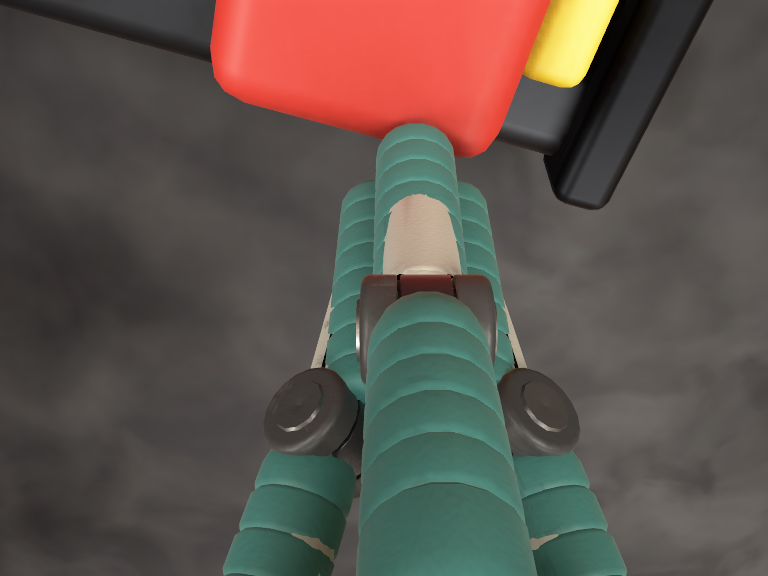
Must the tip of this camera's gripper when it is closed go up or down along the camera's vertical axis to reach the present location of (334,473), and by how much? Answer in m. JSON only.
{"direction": "down", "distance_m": 0.037}

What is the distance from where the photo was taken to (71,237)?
0.781ft

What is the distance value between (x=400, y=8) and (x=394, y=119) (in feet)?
0.06

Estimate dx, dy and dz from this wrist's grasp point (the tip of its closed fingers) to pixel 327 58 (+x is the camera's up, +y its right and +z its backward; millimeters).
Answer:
(27, -15, 7)

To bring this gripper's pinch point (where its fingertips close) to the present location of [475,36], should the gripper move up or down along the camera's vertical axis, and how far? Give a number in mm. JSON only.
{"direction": "up", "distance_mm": 29}

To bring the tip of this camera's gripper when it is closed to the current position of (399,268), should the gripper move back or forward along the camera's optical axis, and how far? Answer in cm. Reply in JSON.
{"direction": "back", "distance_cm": 3.5}

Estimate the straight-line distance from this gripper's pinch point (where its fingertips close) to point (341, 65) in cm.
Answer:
3.0

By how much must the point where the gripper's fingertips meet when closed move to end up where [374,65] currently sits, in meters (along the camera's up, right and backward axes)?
(0.026, -0.007, 0.007)

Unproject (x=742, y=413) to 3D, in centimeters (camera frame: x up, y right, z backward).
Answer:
(-4.7, 13.3, -27.2)

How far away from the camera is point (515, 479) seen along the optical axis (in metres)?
0.06

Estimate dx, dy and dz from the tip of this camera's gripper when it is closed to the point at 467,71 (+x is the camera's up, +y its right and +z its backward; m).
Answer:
(0.025, 0.008, 0.007)

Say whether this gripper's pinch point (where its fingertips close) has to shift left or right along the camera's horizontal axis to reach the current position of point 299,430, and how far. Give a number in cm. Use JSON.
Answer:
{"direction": "left", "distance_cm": 1.7}

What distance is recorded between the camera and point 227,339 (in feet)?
0.86

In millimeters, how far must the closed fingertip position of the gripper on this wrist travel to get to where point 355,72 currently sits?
28

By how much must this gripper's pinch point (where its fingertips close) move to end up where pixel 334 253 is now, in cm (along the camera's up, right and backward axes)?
(0.0, -2.2, -10.7)

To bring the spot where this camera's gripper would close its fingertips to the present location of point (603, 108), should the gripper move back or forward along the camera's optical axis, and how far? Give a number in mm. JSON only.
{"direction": "forward", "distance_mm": 25}

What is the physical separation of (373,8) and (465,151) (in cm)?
3.0

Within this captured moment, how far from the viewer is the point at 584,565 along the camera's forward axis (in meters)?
0.09

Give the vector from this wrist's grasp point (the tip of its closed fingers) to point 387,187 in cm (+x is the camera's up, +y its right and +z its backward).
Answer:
(0.4, -0.5, 1.4)

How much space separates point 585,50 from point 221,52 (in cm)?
6.4
